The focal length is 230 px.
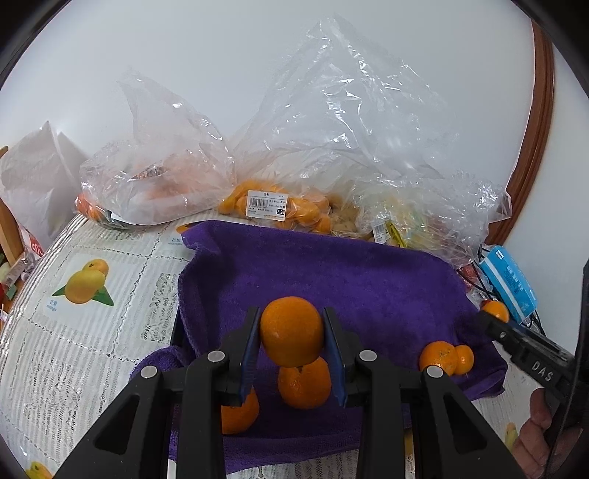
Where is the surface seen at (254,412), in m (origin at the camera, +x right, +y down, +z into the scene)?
(-0.021, 0.093, 0.109)

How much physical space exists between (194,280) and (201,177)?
0.322ft

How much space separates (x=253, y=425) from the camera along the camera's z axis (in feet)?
0.398

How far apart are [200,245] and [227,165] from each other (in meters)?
0.076

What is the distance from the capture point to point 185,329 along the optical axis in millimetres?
135

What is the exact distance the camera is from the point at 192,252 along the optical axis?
237mm

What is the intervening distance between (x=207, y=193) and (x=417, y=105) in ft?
1.000

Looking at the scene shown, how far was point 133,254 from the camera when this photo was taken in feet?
0.699

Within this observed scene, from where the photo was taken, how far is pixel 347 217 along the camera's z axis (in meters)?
0.293

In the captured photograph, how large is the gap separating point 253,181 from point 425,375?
0.279 meters

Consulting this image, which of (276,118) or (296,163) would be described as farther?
(296,163)

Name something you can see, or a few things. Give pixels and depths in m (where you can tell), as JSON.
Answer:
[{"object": "desk", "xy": [92, 331]}, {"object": "purple towel", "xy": [331, 272], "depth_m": 0.260}]

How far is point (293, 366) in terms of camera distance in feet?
0.327

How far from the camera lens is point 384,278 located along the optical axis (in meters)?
0.276

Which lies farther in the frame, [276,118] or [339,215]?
[339,215]

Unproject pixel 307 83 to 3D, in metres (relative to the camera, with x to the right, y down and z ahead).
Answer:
(0.014, -0.144, 0.149)

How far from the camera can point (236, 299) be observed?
202 millimetres

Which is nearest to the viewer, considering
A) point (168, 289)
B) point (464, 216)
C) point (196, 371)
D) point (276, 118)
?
point (196, 371)
